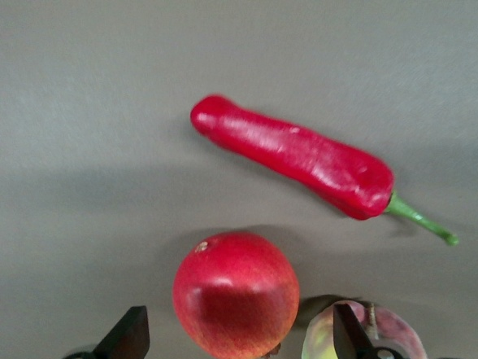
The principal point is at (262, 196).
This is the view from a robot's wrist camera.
- What are the components, in millimetres, of the vector that starts at the fingertips and ends at the pomegranate? Use camera axes x right, y down, z forward.
= (-3, -8, 2)
- Give me the position of the peach, taking the gripper's closed fingertip point as the reference, in millimetres along the camera axes (x right, y down, z forward).
= (46, 37, 24)
